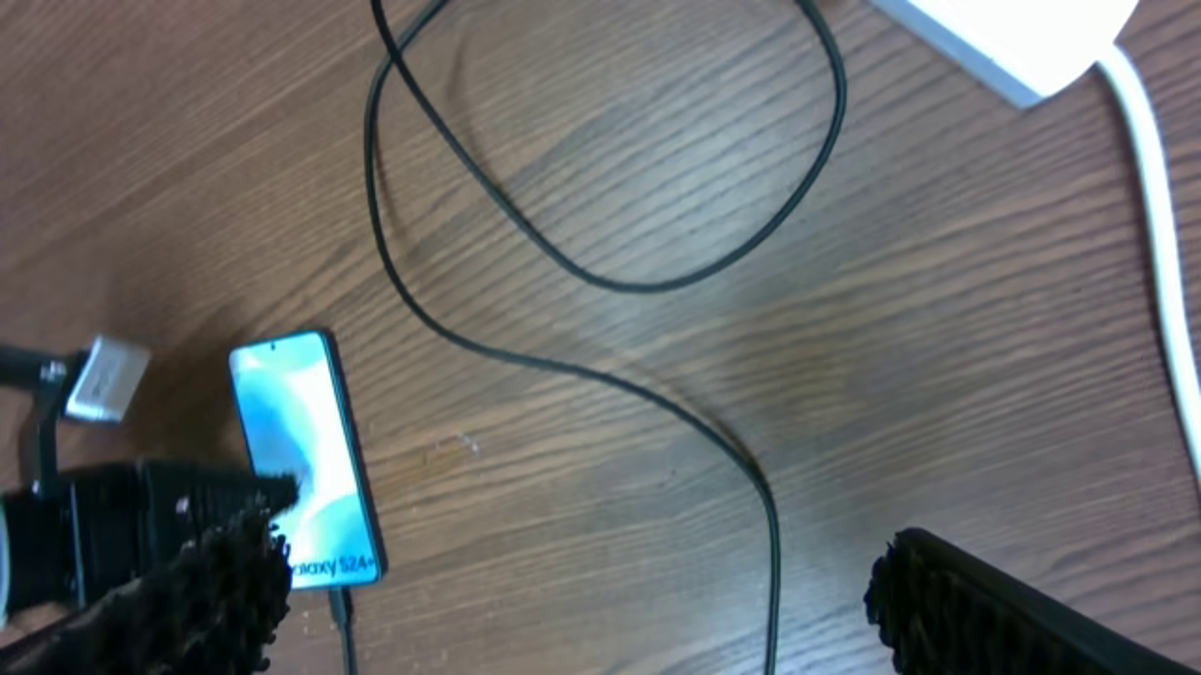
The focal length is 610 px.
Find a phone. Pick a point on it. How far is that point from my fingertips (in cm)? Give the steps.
Where the fingertips would meet: pixel (593, 558), depth ≈ 9.5 cm
Phone: pixel (289, 385), depth ≈ 36.7 cm
Forward = object depth - fingertip depth = 36.7 - 9.5 = 27.2 cm
Right of the fingertips ≈ -18.4 cm
Down from the fingertips ≈ -0.4 cm
Total distance = sqrt(forward^2 + right^2 + down^2) = sqrt(27.2^2 + (-18.4)^2 + (-0.4)^2) = 32.8 cm
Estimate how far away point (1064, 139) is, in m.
0.269
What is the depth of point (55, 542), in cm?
26.6
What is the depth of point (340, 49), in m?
0.347
